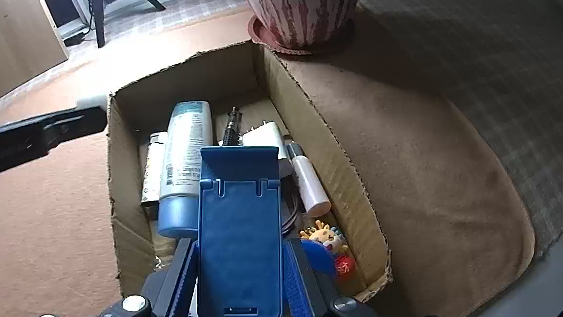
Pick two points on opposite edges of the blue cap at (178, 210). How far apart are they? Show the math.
Real span ≈ 3.5 cm
Endpoints: (176, 238), (180, 195)
Span in pixels = sqrt((180 - 176)^2 + (238 - 195)^2) = 43 px
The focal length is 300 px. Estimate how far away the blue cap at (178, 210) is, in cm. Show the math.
Distance = focal length * real span / span in pixels = 300 * 3.5 / 43 = 24.4 cm
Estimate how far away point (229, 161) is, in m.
0.13
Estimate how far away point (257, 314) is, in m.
0.11
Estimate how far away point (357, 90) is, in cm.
31.5
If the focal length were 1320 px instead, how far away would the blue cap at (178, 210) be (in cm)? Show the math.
Distance = focal length * real span / span in pixels = 1320 * 3.5 / 43 = 107.4 cm
